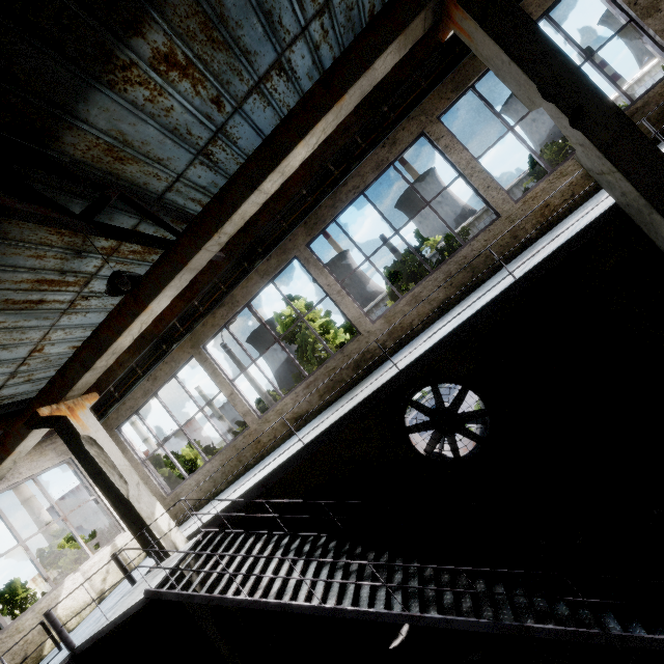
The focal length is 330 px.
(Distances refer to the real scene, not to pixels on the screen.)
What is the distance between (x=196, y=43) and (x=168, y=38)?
0.42 meters

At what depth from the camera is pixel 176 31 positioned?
14.5 feet

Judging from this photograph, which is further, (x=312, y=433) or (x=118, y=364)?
(x=118, y=364)

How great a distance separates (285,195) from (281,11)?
357 centimetres

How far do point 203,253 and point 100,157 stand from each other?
6.53ft

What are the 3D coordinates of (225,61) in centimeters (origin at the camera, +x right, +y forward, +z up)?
(-167, 520, 424)

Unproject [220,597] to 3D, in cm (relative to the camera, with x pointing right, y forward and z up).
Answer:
(-152, 452, -361)

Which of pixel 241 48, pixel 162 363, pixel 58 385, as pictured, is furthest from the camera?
pixel 162 363

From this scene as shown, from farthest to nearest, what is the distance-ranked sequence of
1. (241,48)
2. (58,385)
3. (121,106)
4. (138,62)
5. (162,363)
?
(162,363) → (58,385) → (241,48) → (121,106) → (138,62)

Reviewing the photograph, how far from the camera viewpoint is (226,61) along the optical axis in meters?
5.21

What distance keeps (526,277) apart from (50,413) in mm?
8947

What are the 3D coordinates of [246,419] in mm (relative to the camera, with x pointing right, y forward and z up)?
(-2377, 9219, -2434)

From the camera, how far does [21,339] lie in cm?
716

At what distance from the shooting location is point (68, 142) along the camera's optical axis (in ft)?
15.2

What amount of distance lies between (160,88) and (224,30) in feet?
4.11

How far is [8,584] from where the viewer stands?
25.4 meters

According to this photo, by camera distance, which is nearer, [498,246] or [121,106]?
[121,106]

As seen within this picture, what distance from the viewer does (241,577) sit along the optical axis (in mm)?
4828

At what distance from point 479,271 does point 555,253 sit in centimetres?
256

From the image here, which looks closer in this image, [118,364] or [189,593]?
[189,593]

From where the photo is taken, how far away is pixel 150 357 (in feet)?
31.5

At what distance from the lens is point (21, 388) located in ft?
28.2

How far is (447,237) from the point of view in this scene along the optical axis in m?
22.0
